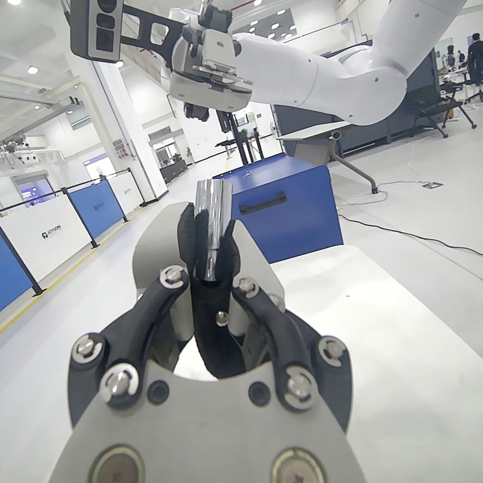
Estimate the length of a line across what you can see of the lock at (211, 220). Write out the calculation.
Actual size: about 5.2 cm
Endpoints: (209, 280), (213, 178)
Size in the image = sqrt((213 - 209)^2 + (280 - 178)^2) = 102 px
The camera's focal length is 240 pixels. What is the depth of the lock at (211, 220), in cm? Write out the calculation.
Distance from the camera = focal length * actual size / size in the image = 240 * 5.2 / 102 = 12.2 cm
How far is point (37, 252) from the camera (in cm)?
330.2
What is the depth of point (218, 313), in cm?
11.1
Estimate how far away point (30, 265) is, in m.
3.160
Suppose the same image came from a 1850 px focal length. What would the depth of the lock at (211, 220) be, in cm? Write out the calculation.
Distance from the camera = focal length * actual size / size in the image = 1850 * 5.2 / 102 = 94.3 cm
